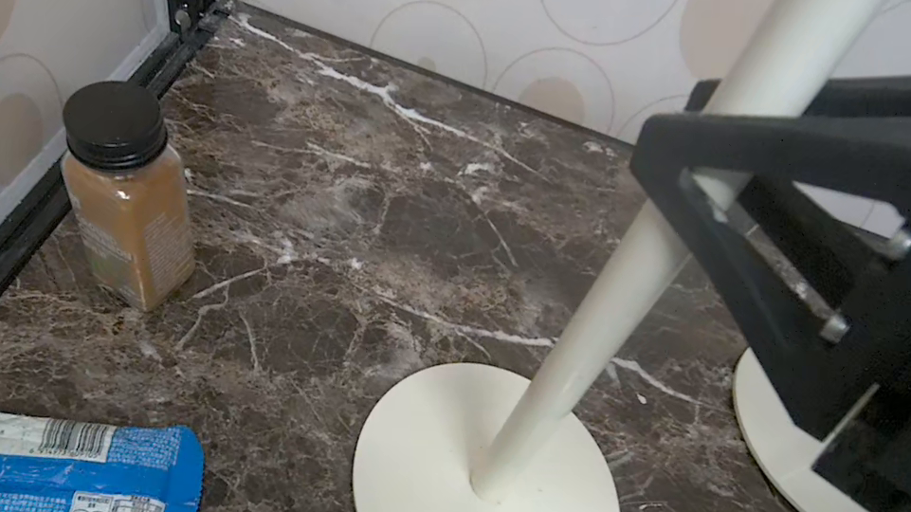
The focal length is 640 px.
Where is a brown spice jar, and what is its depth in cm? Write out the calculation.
Position in the image: (123, 206)
Edges: (97, 83), (160, 302)
Size in pixels = √((160 − 97)² + (302 − 83)²) = 228 px
Physical size ≈ 10.7 cm
Depth = focal length × physical size ÷ size in pixels = 640 × 10.7 ÷ 228 = 30.0 cm
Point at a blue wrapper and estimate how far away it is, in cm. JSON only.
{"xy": [40, 484], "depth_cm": 28.3}
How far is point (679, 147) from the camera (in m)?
0.156
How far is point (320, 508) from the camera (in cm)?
31.2
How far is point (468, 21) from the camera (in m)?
0.516
